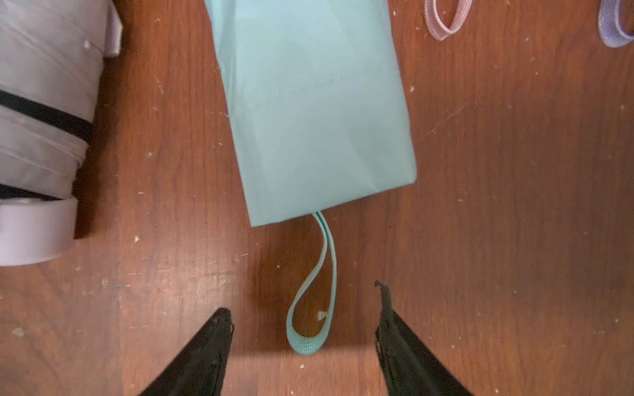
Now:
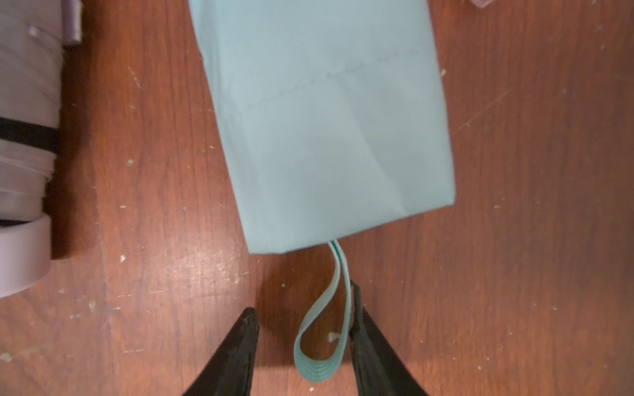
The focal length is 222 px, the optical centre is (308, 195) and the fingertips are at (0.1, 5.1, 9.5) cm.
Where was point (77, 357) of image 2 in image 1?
[85, 332]
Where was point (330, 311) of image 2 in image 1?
[319, 290]
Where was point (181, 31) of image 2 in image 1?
[200, 50]
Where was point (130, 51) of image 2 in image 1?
[157, 64]
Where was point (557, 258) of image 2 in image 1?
[513, 245]
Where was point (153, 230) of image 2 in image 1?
[165, 214]
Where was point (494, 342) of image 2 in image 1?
[465, 322]
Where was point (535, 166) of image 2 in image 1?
[490, 167]
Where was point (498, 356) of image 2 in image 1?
[468, 335]
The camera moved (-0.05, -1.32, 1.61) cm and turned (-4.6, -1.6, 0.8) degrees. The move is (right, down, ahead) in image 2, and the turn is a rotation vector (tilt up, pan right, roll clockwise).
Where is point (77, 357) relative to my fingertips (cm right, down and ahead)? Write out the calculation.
Same point in image 1: (85, 332)
Lens distortion: small
With the camera's turn undone = (85, 332) rotated by (4.6, 1.6, -0.8) degrees = (108, 308)
Shift in y = 308 - 357 = -49 px
Pixels from centre = 308 - 195 = 113 px
Depth = (focal length * move down - pixels from centre * move ahead) / shift = (222 * (-1.32) - 113 * 1.61) / (-49) = (-293.04 - 181.93) / (-49) = -474.97 / (-49) = 9.7 cm
Right of the camera ≈ -10.1 cm
Down from the camera ≈ 6.6 cm
From the fingertips = (right, down, depth) - fingertips = (-10.1, 6.6, 9.7) - (0.1, 5.1, 9.5) = (-10.2, 1.5, 0.2) cm
Between the fingers? no
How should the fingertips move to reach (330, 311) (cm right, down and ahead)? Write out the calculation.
Same point in image 1: (319, 290)
Lens distortion: small
With the camera's turn undone = (319, 290) rotated by (4.6, 1.6, -0.8) degrees = (326, 270)
Shift in y = 270 - 311 = -41 px
Pixels from centre = 270 - 195 = 75 px
Depth = (focal length * move down - pixels from centre * move ahead) / shift = (222 * (-1.32) - 75 * 1.61) / (-41) = (-293.04 - 120.75) / (-41) = -413.79 / (-41) = 10.1 cm
Right of the camera ≈ 1.0 cm
Down from the camera ≈ 4.9 cm
From the fingertips = (right, down, depth) - fingertips = (1.0, 4.9, 10.1) - (0.1, 5.1, 9.5) = (0.9, -0.2, 0.6) cm
Between the fingers? maybe
